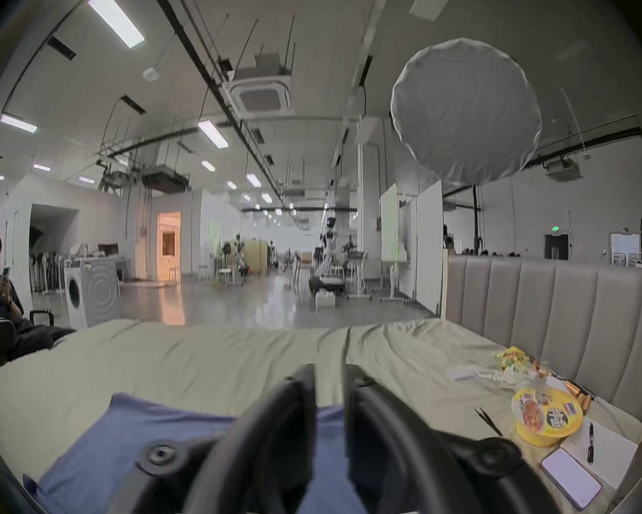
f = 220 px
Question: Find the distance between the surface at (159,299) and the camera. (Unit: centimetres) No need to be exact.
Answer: Roughly 382 cm.

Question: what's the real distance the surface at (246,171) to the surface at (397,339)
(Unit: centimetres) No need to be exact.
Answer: About 788 cm, straight-line.

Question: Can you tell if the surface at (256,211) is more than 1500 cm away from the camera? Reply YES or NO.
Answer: NO

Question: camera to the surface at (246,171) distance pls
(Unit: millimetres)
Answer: The surface at (246,171) sits about 7280 mm away.

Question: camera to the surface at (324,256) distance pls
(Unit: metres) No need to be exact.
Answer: Roughly 4.29 m.

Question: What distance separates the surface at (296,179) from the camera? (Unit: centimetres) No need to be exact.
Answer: I'd say 826 cm.

